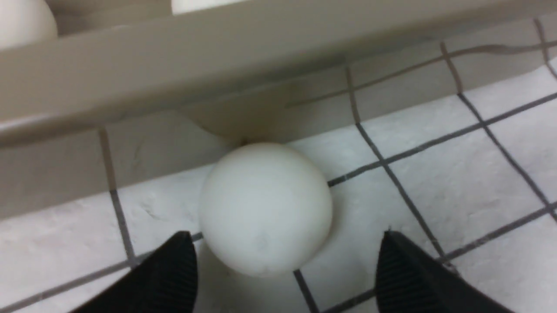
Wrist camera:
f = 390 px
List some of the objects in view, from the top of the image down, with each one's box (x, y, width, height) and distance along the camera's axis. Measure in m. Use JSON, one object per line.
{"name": "white ball", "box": [0, 0, 57, 50], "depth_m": 0.139}
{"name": "white ball", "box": [199, 143, 133, 134], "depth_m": 0.111}

